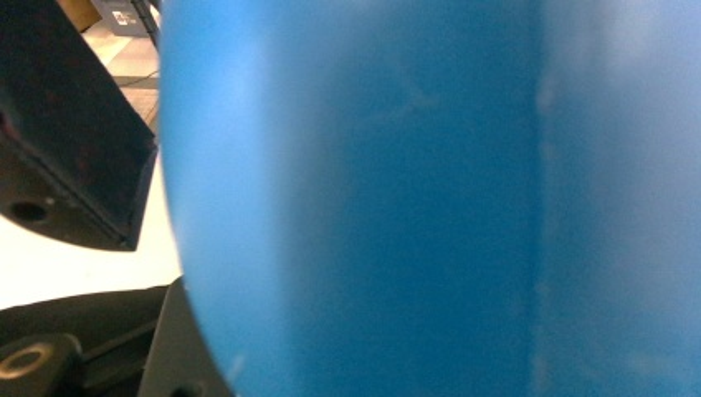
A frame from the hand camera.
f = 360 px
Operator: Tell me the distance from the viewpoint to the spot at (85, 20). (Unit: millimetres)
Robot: 2066 mm.
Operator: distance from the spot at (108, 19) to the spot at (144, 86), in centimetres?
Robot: 77.3 cm.
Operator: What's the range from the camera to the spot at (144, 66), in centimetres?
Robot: 187.4 cm.
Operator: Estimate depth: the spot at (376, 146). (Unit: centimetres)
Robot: 4.6 cm.
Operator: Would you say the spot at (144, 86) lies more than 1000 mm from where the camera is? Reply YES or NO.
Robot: YES.
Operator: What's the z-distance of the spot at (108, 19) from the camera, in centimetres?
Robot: 212.3 cm.
